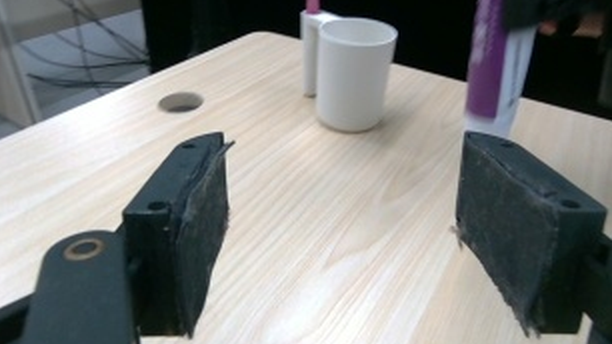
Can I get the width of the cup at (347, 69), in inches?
about 3 inches
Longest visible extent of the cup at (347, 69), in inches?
about 5 inches
